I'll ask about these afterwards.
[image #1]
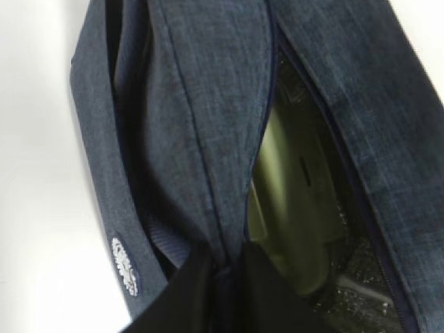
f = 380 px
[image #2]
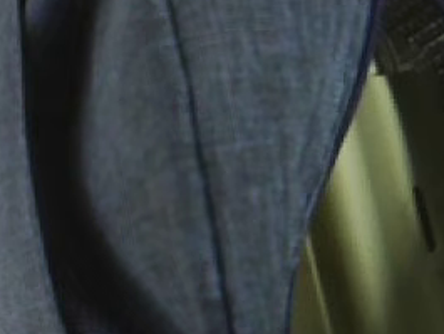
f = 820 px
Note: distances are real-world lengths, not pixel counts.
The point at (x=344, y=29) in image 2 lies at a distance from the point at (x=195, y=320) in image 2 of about 1.9 inches.
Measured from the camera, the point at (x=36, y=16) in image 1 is 12.0 inches away.
